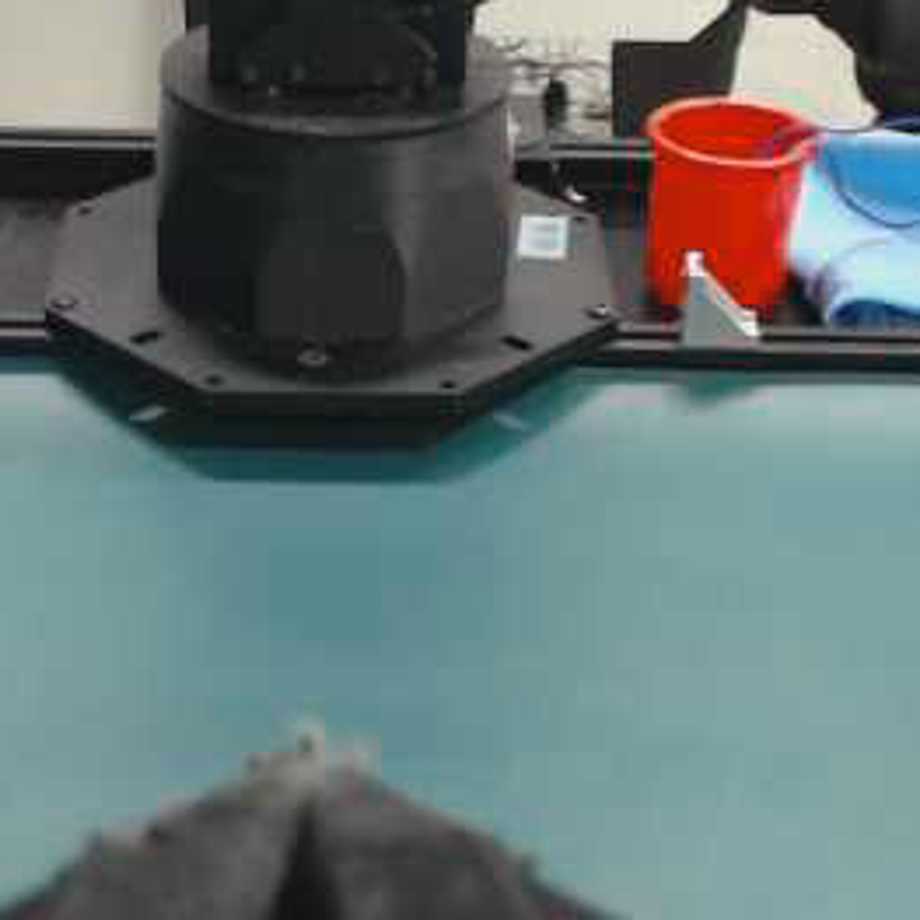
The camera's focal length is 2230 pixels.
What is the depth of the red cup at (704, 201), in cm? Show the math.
Actual size ≈ 5.4 cm
Endpoints: (648, 196), (794, 211)
Size in pixels = sqrt((794 - 648)^2 + (211 - 196)^2) = 147 px
Depth = focal length * actual size / size in pixels = 2230 * 5.4 / 147 = 81.9 cm
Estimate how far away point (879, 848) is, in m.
0.592
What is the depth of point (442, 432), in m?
0.764
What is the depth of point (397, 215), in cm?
70.0
